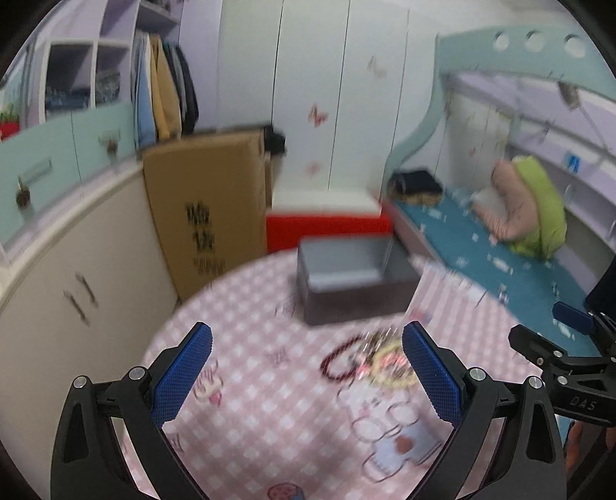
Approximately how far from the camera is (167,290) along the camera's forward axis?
3.308 ft

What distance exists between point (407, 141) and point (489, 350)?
154.9 cm

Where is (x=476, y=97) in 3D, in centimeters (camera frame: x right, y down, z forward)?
(126.7, -121.8, 115.8)

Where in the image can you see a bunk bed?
(481, 246)

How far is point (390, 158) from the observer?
58.43 inches

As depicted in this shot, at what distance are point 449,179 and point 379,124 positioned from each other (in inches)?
28.97

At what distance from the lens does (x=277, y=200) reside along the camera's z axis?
140.9 cm

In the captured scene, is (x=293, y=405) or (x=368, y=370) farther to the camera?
(x=368, y=370)

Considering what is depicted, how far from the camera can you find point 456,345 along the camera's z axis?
264mm

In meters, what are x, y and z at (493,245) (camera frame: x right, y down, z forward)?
(1.075, -0.075, 1.086)

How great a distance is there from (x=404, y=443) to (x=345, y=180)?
160.6 centimetres

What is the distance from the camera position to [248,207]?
862mm

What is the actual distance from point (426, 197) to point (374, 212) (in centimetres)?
37.4

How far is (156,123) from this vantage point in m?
0.742

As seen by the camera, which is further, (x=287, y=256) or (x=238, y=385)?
(x=287, y=256)

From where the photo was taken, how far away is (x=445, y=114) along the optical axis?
50.26 inches

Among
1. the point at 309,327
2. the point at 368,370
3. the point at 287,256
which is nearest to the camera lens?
the point at 368,370

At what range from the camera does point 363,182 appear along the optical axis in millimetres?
1607
